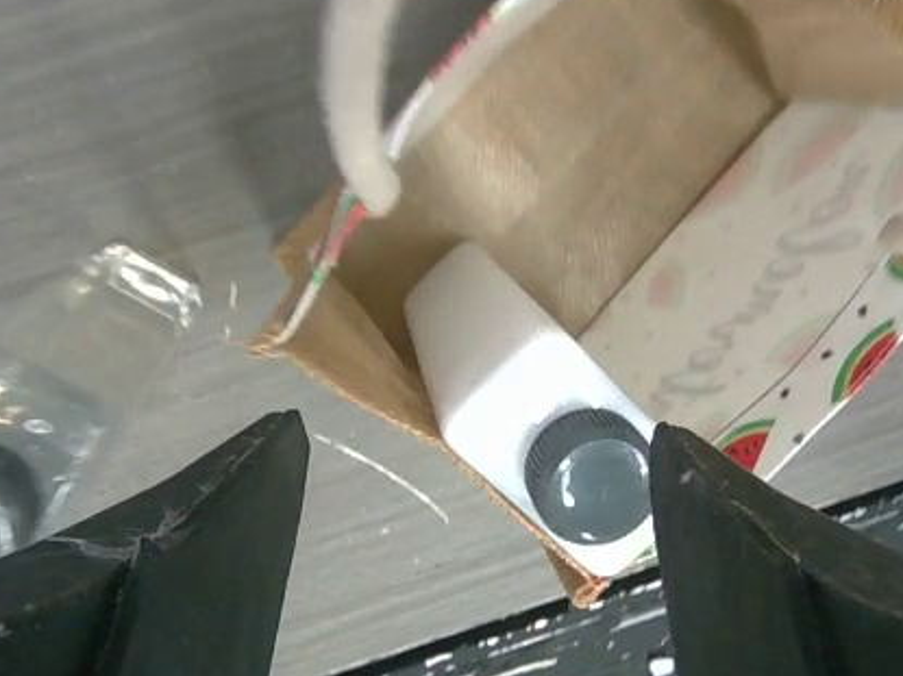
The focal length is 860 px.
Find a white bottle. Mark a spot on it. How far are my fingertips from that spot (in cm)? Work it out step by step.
Where the fingertips would meet: pixel (474, 435), depth ≈ 14.9 cm
White bottle: pixel (527, 409), depth ≈ 23.7 cm
Ahead = object depth - fingertip depth = 23.7 - 14.9 = 8.8 cm
Right of the fingertips ≈ 1.3 cm
Down from the fingertips ≈ 0.3 cm
Total distance = √(ahead² + right² + down²) = √(8.8² + 1.3² + 0.3²) = 8.9 cm
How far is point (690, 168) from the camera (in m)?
0.390
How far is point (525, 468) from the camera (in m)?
0.239
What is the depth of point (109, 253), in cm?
36.2
